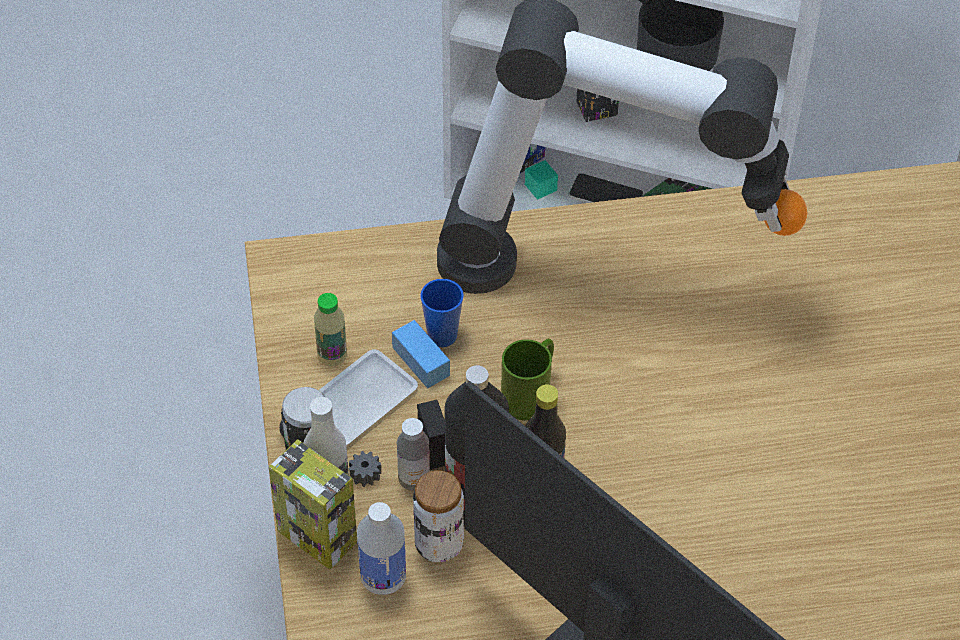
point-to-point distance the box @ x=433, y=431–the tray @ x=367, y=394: 0.18 meters
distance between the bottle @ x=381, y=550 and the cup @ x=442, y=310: 0.49 meters
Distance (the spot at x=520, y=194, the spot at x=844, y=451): 1.62 meters
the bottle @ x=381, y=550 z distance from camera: 2.66 meters
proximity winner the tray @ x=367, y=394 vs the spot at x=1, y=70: the tray @ x=367, y=394
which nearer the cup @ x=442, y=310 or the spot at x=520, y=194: the cup @ x=442, y=310
